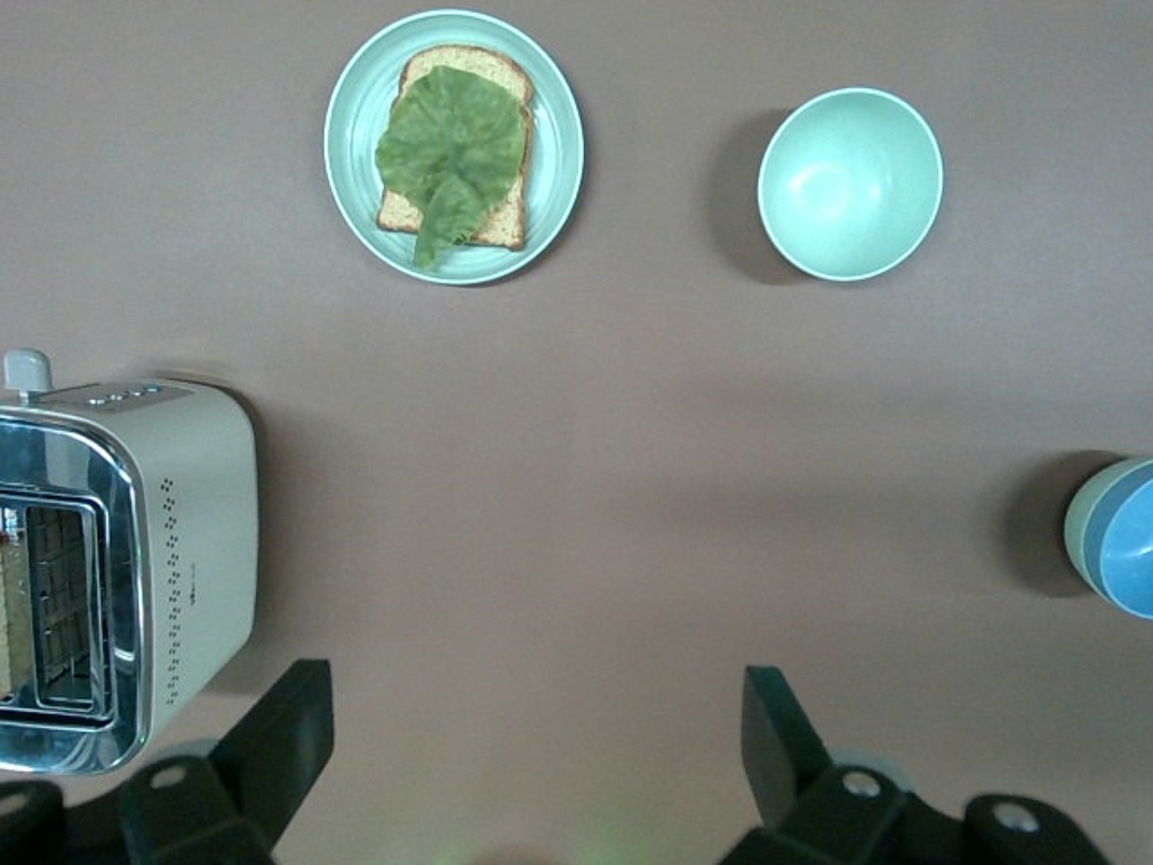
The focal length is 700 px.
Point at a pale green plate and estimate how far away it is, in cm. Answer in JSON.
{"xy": [366, 89], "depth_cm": 53.4}
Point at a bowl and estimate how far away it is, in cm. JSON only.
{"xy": [851, 181], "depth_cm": 54.8}
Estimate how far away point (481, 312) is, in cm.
58.1
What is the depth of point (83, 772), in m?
0.470
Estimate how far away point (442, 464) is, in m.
0.608
